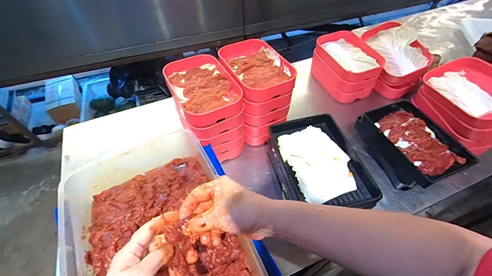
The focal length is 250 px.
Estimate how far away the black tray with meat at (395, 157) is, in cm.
53.6
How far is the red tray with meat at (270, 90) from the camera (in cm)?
55.2
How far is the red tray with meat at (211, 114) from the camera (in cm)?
51.9
